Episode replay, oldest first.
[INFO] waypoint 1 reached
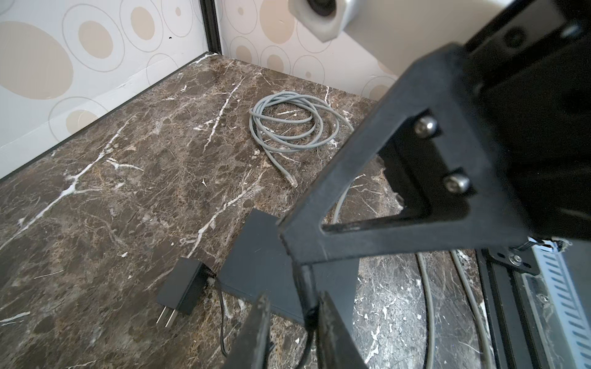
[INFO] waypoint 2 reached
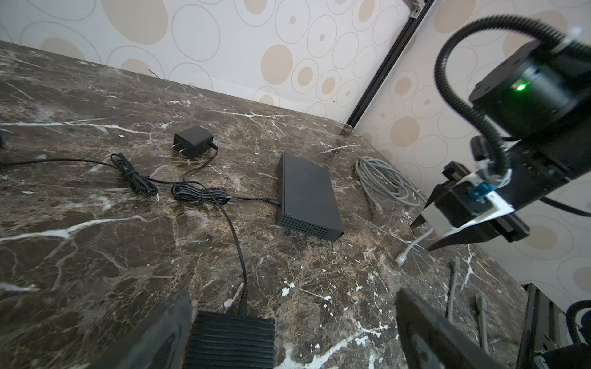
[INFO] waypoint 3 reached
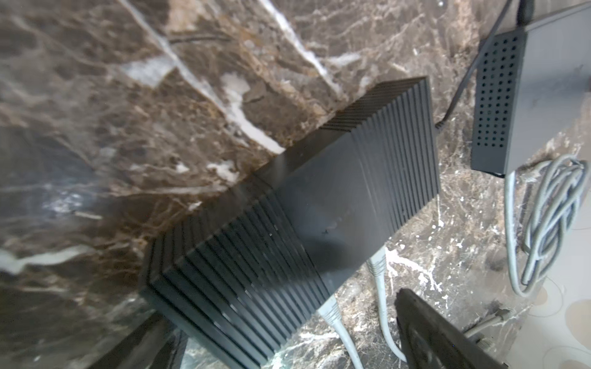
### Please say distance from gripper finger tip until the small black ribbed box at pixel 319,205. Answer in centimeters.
5

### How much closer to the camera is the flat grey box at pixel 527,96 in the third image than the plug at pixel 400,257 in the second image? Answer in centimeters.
20

